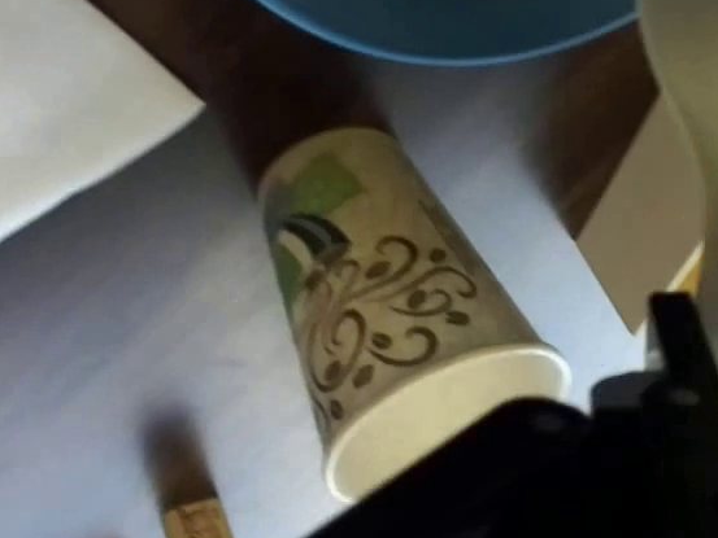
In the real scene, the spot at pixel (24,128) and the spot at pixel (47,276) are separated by 73mm, point to point.
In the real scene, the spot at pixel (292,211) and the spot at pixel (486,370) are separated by 87mm, point to point.
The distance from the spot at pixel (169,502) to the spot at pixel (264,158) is 255mm.
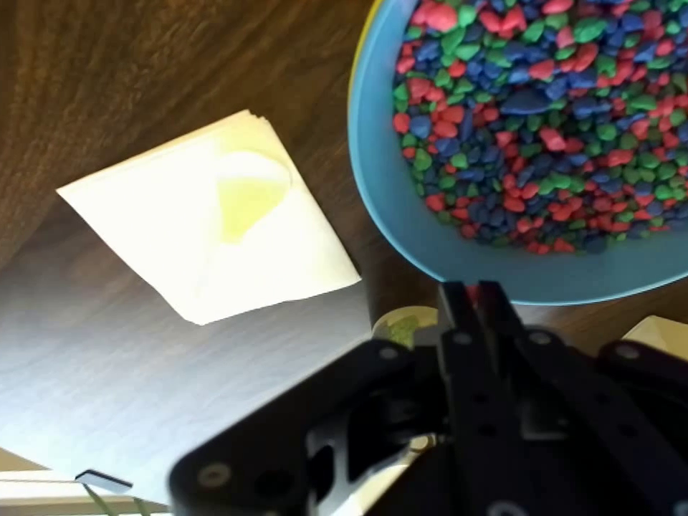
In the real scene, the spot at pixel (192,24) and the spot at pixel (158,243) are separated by 134mm, point to point.
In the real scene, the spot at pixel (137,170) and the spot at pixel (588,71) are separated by 218mm, point to point.
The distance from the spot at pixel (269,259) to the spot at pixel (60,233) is 120mm.
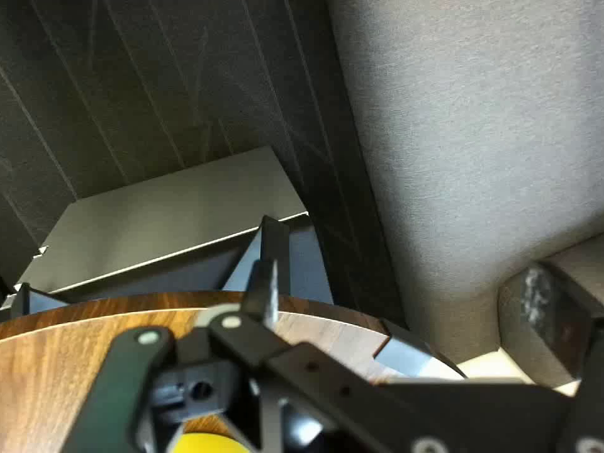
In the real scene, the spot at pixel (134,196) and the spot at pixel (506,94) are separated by 874mm, point to point.
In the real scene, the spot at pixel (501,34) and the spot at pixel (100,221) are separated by 922mm, point to point.
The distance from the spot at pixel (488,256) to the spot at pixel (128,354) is 1170mm.
